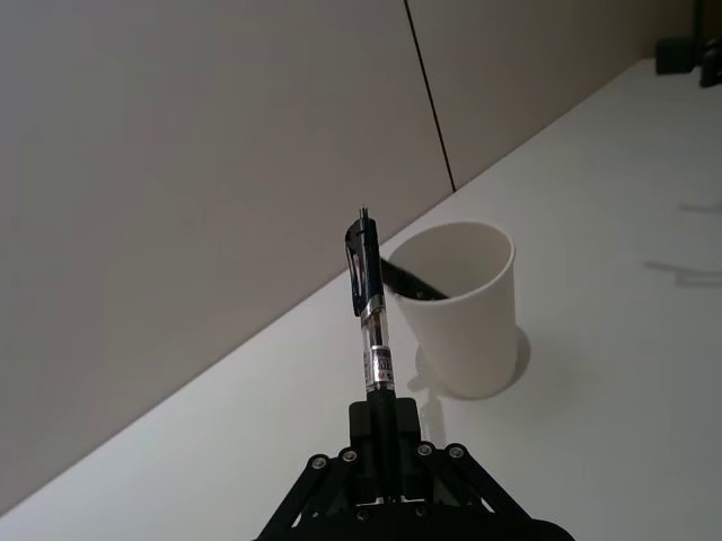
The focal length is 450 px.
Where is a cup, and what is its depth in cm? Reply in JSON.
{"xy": [465, 331], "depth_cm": 27.1}
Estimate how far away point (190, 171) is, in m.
0.397
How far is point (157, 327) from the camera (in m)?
0.435
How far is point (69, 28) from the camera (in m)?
0.314
